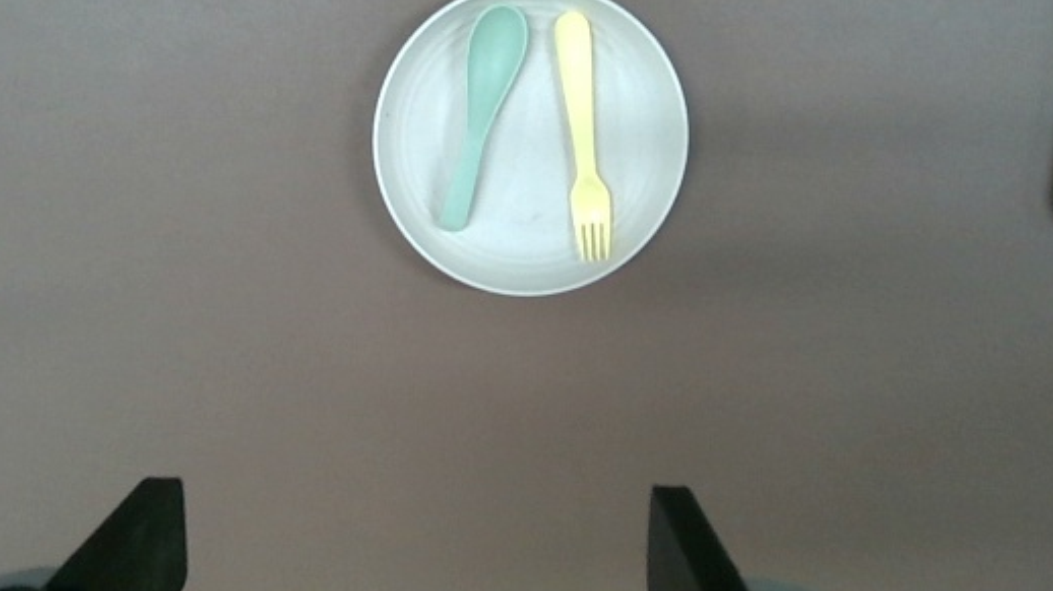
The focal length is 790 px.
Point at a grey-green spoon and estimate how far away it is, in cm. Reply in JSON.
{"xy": [480, 112], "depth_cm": 50.3}
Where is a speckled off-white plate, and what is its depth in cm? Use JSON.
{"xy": [531, 224], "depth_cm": 52.9}
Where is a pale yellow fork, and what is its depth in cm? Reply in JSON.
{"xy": [584, 133], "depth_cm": 51.0}
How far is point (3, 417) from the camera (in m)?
0.544
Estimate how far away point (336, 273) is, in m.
0.532
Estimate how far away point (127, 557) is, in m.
0.125
